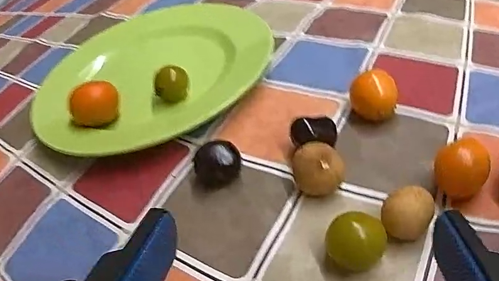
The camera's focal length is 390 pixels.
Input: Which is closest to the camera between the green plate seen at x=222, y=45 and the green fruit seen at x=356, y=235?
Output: the green fruit
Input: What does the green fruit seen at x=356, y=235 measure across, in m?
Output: 0.027 metres
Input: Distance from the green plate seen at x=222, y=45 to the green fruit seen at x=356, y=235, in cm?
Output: 22.7 centimetres
